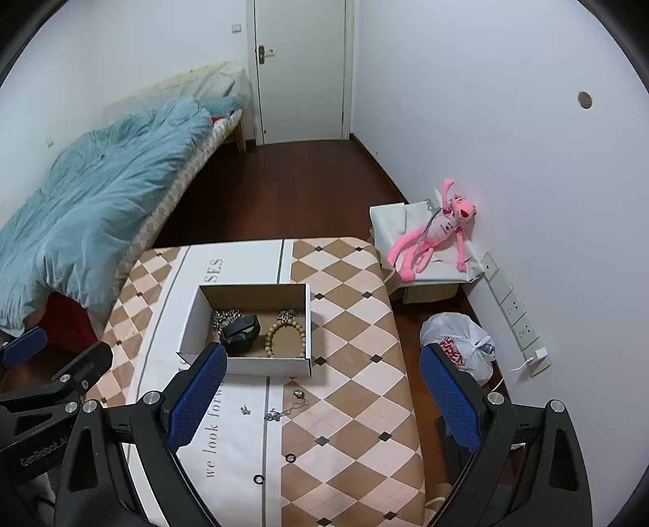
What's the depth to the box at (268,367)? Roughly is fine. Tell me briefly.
It's 31 cm away.
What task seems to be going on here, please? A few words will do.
Sorting small accessories into a box, it seems
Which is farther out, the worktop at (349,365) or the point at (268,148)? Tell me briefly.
The point at (268,148) is deeper.
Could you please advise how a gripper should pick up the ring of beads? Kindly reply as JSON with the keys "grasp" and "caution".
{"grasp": "Pinch one side of the beaded loop gently from above and lift straight up", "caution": "Avoid pulling hard, as the string could snap, and keep clear of the items beside it"}
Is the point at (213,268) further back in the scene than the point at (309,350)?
Yes
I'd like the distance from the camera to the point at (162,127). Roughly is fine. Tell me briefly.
Approximately 103 cm.
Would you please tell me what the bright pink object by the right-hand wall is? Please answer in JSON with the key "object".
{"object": "a pink plush toy with long limbs"}
